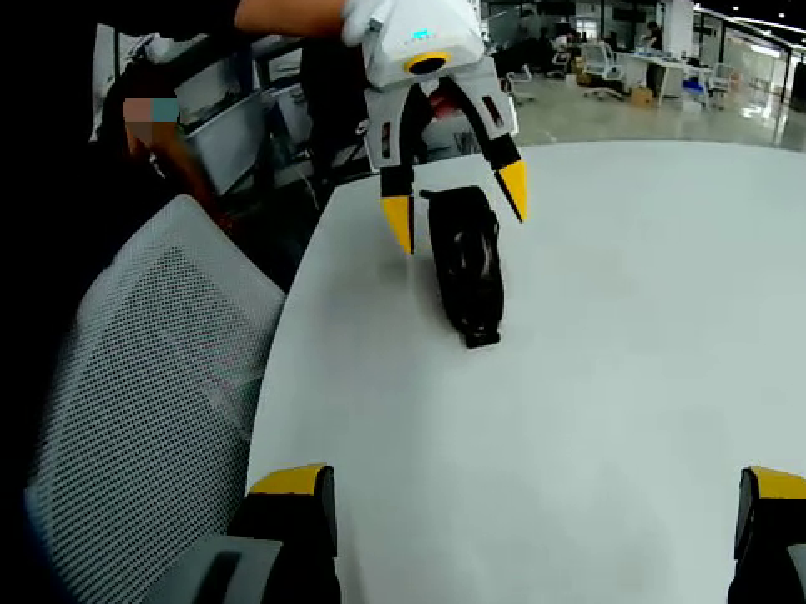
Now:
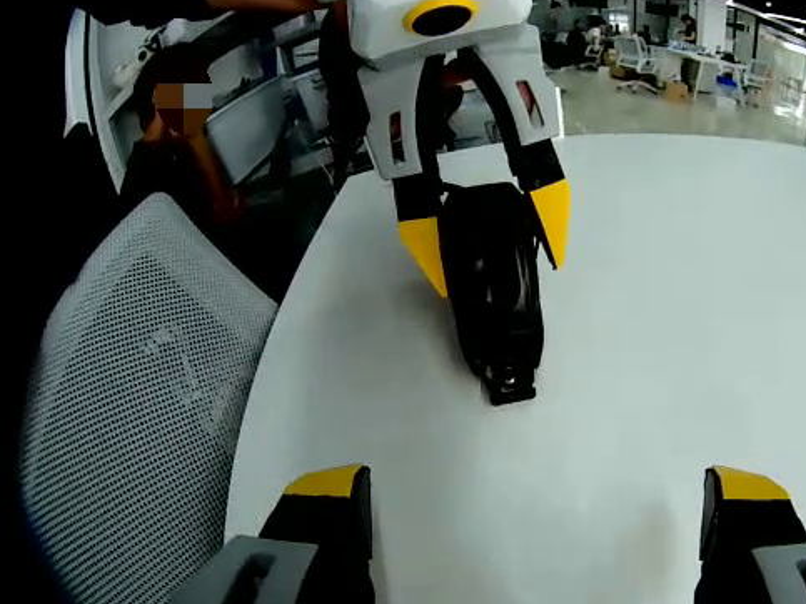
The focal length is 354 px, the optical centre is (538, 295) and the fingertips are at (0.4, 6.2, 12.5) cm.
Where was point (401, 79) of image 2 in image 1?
[394, 98]
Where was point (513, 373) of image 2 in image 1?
[482, 324]
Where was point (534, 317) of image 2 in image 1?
[499, 280]
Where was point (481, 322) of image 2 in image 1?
[457, 284]
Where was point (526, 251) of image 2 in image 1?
[490, 235]
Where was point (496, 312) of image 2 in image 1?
[468, 277]
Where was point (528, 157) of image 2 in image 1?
[493, 148]
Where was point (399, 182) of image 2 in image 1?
[385, 171]
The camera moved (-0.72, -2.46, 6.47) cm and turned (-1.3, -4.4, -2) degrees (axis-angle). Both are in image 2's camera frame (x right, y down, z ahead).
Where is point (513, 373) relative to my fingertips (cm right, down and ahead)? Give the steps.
In image 1: (482, 324)
Lens distortion: small
Without the rotation = (482, 324) rotated by (1.3, 4.4, 2) degrees = (509, 314)
Parallax in y = 314 - 373 = -59 px
Pixels from centre = 314 - 295 = 19 px
Depth = (focal length * move down - pixels from centre * move ahead) / parallax = (354 * (-2.46) - 19 * 6.47) / (-59) = (-870.84 - 122.93) / (-59) = -993.77 / (-59) = 16.8 cm
Right of the camera = (x - centre x) * depth / focal length = (513 - 538) * 16.8 / 354 = -1.2 cm
Down from the camera = (y - centre y) * depth / focal length = (373 - 295) * 16.8 / 354 = 3.7 cm
From the fingertips = (right, down, depth) - fingertips = (-1.2, 3.7, 16.8) - (0.4, 6.2, 12.5) = (-1.6, -2.5, 4.3) cm
Between the fingers? no
